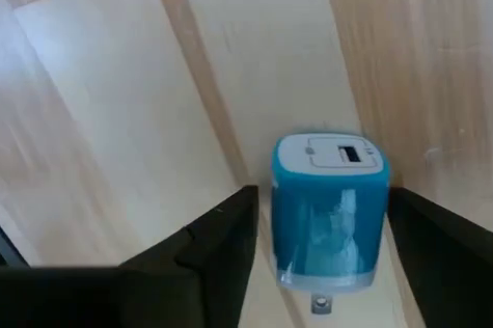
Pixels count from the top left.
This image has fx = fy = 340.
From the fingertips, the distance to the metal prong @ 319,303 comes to 31 millimetres.
